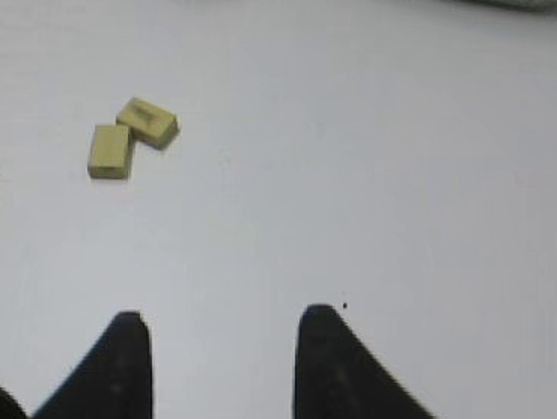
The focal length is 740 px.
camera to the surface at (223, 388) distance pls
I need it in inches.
13.2 inches
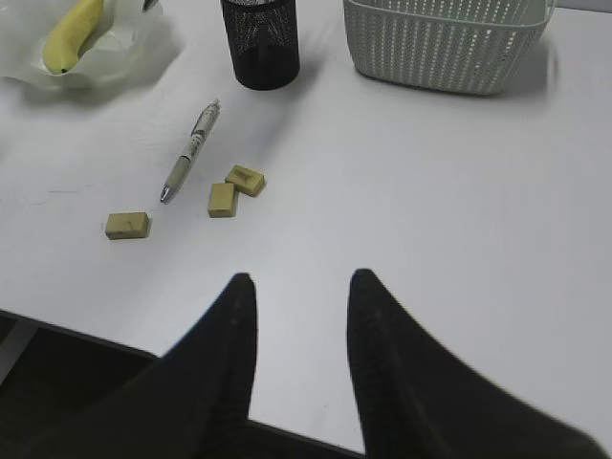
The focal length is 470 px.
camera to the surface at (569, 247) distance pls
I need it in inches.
14.4 inches
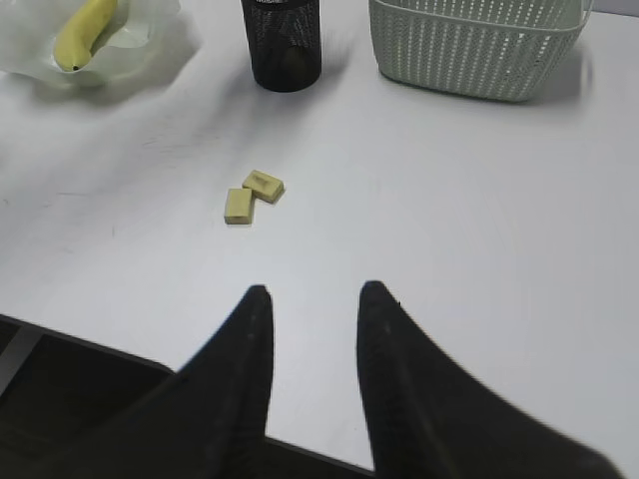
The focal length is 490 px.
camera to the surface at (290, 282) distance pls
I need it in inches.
14.4 inches
